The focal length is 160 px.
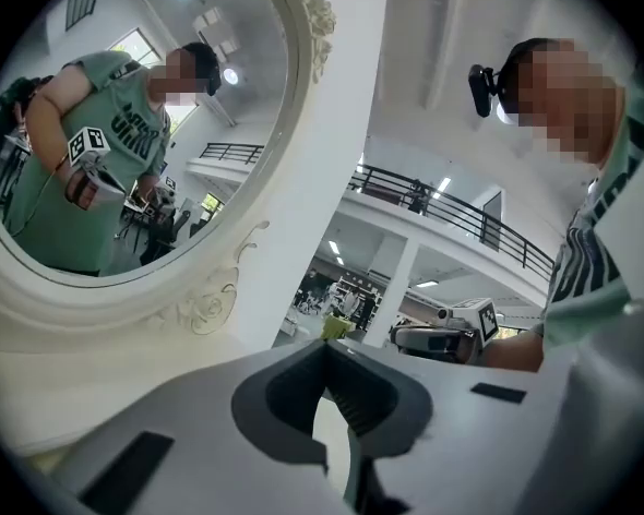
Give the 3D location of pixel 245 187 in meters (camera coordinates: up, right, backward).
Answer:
(0.150, -0.163, -0.317)

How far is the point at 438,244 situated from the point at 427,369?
309.5 cm

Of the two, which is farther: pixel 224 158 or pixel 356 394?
pixel 224 158

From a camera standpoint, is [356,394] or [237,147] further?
[237,147]

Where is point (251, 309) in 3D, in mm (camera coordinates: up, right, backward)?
(-165, -225, -490)

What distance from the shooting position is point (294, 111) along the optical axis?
29.7cm

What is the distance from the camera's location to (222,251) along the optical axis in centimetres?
28.3

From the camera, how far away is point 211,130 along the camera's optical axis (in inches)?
141.50

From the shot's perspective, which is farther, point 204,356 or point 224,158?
point 224,158

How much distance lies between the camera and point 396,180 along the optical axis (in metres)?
3.123

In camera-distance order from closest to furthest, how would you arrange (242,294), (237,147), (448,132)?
(242,294) → (448,132) → (237,147)

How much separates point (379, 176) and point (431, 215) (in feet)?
4.430

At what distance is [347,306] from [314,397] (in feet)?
16.544

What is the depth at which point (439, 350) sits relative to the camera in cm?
18.0

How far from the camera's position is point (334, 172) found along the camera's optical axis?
0.698 m

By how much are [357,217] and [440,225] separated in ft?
4.857

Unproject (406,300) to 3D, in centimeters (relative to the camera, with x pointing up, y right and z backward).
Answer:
(-142.6, 280.1, -500.4)

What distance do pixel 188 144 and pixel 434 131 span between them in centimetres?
633.6

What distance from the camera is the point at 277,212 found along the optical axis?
40.9 centimetres

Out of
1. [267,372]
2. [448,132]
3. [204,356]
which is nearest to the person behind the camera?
[267,372]

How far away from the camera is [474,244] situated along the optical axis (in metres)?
2.287

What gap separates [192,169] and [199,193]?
74.1cm

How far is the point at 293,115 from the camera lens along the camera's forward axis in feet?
0.985
